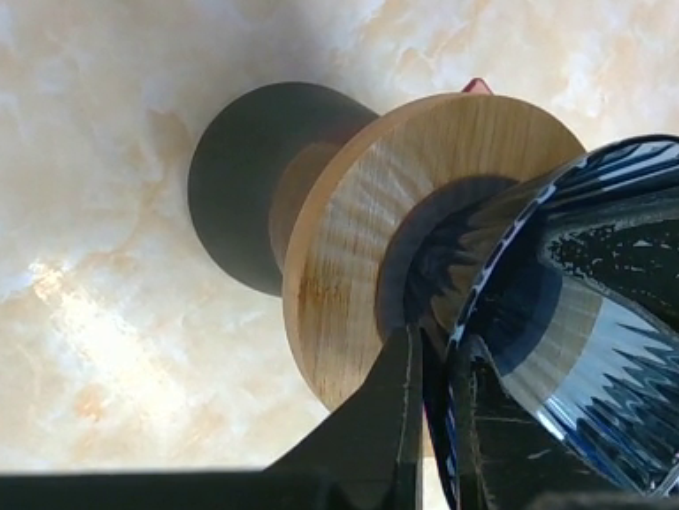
What's the range from the camera to the surface at column 227, row 160?
A) 142 mm
B) 71 mm
C) 284 mm
-> C) 284 mm
What's the range from the camera to the surface at column 462, row 262?
A) 67 mm
B) 144 mm
C) 308 mm
D) 660 mm
-> B) 144 mm
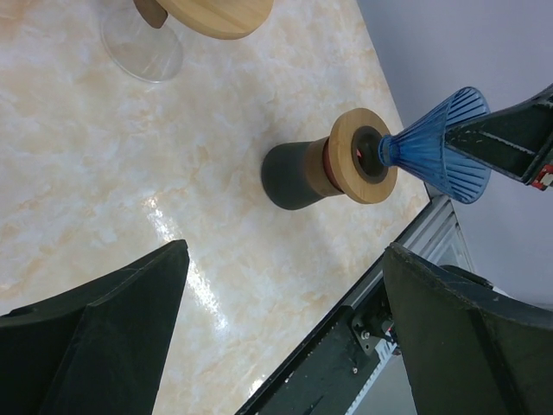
What's the range from the camera to the surface at column 506, row 15?
A) 261 mm
B) 525 mm
C) 65 mm
D) 130 mm
-> B) 525 mm
What's the range from the camera to the surface at column 75, row 54?
A) 814 mm
B) 508 mm
C) 317 mm
-> C) 317 mm
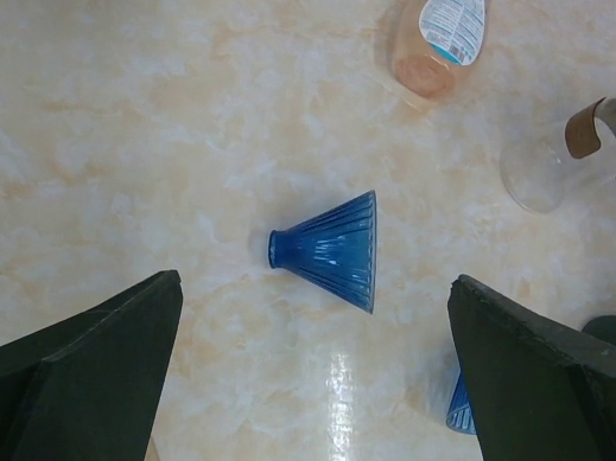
What's the range from the camera to the surface at column 97, row 367?
A) 45 mm
B) 202 mm
C) 95 mm
-> C) 95 mm
What's the range from the camera to the surface at column 139, row 335?
A) 116 mm
B) 71 mm
C) 191 mm
-> A) 116 mm
